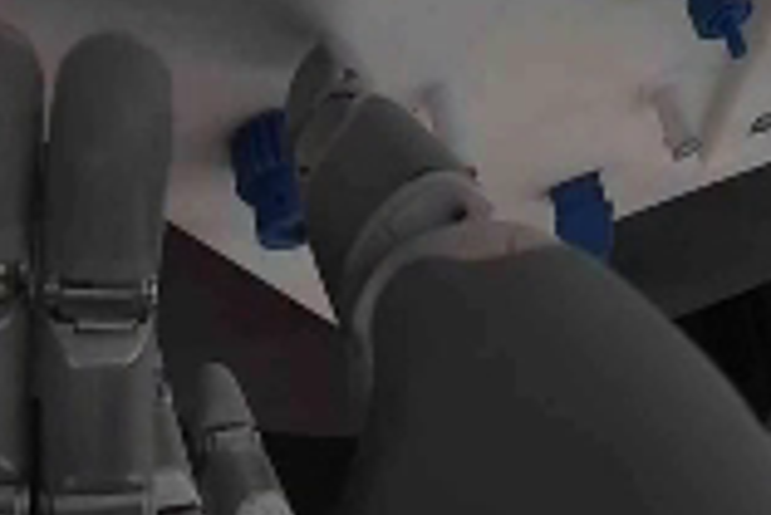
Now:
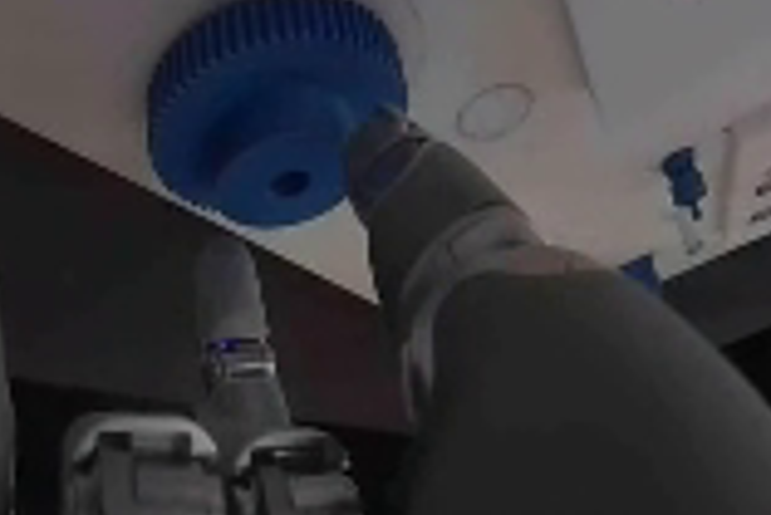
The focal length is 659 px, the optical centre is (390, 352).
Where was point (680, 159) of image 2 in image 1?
out of view
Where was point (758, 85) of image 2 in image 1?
out of view
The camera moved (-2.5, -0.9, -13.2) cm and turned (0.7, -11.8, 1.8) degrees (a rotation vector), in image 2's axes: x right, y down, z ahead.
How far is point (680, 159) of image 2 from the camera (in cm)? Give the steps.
Same point in image 1: out of view, so can't triangulate
Estimated depth ≈ 23.4 cm
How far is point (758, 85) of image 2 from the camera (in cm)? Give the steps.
Same point in image 1: out of view, so can't triangulate
Estimated depth ≈ 20.4 cm
